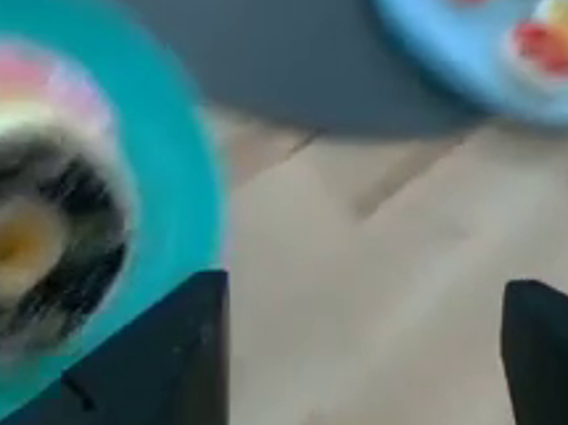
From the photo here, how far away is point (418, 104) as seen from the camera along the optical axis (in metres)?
0.441

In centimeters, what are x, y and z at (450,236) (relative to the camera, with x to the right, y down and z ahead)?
(7.9, 1.1, 40.5)

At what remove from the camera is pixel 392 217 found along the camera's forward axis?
1.291 feet

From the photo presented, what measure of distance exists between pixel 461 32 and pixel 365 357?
212mm

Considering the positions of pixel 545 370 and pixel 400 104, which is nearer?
pixel 545 370

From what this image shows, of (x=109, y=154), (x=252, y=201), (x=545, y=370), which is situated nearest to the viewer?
(x=545, y=370)

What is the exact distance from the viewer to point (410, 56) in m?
0.459

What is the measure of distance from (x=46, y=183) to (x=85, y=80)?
0.101 meters

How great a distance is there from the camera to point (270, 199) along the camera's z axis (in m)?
0.366

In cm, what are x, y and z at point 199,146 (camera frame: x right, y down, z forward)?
(-3.4, -2.7, 34.3)

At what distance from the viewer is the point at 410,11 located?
1.496 feet

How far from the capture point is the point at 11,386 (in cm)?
27.4

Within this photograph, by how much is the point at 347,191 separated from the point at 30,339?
168 mm

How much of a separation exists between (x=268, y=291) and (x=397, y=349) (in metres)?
0.062

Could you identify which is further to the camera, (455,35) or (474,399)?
(455,35)

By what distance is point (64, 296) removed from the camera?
27.2 cm

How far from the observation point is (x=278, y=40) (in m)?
0.412

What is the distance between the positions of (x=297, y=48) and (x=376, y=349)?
152 millimetres

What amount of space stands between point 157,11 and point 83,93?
80 millimetres

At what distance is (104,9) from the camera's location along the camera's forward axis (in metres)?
0.351

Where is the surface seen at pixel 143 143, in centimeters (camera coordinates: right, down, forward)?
(-5.6, -2.8, 34.5)

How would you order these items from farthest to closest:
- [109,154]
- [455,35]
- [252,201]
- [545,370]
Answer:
[455,35]
[252,201]
[109,154]
[545,370]

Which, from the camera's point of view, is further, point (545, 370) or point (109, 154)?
point (109, 154)
